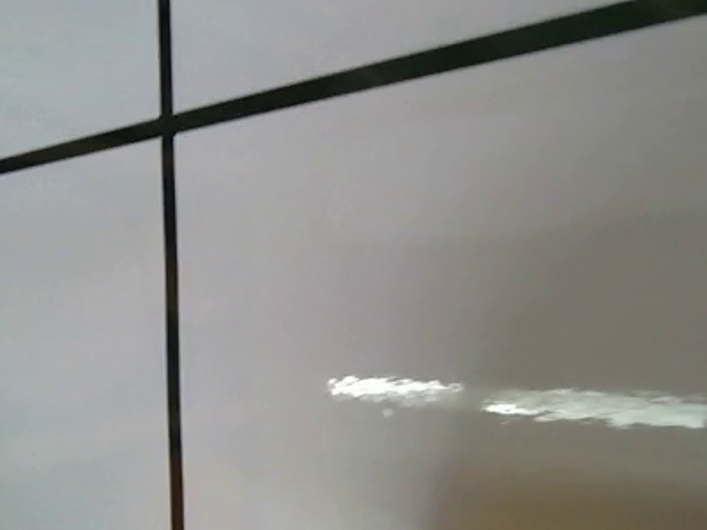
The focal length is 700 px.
The point at [195, 264] lies at roughly 13.0 centimetres from the camera.
In this image, the depth of the point at [387, 76] is roughly 10.7 centimetres.
The estimated depth of the point at [30, 55] from the camera is 16.3 centimetres.
Between the point at [327, 152] and the point at [617, 143], the greater distance from the camera belongs to the point at [327, 152].
Comparing the point at [205, 170] with the point at [46, 403], the nearer to the camera is the point at [205, 170].
